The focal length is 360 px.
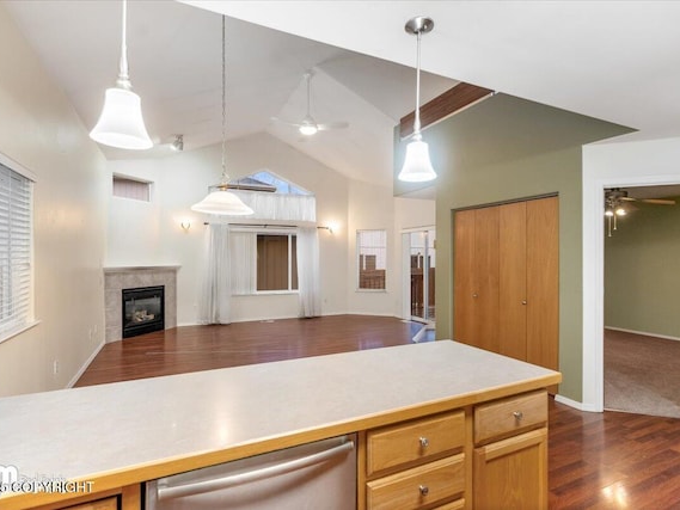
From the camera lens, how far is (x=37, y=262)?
2.90 metres

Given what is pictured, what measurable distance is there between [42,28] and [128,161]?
14.1 feet

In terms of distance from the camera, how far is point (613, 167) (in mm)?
3059

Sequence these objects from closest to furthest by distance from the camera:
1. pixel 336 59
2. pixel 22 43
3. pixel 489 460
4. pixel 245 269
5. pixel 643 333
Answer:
pixel 489 460 < pixel 22 43 < pixel 336 59 < pixel 643 333 < pixel 245 269

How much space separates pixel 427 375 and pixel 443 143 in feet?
12.7

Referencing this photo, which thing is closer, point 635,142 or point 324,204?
point 635,142

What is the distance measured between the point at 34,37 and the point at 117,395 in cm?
277

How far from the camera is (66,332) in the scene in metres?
3.70

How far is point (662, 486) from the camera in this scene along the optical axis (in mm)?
2069

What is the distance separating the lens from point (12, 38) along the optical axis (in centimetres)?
231

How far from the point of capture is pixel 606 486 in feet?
6.82

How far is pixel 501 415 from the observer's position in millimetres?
1352

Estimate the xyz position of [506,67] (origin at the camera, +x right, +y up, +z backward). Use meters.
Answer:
(0.91, 1.03, -1.94)

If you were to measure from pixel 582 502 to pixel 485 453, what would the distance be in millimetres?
1208

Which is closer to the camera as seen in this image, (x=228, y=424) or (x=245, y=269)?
(x=228, y=424)

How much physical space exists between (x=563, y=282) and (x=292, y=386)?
3.01 meters

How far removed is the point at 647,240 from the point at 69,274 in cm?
832

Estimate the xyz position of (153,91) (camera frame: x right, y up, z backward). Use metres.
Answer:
(-2.01, 1.77, -3.87)

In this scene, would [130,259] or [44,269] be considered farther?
[130,259]

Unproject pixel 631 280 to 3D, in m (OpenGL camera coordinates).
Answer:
(5.06, -0.44, -6.09)

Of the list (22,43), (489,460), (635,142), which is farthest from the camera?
(635,142)

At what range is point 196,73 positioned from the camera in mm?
3786

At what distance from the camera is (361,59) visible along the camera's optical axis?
4.68 m
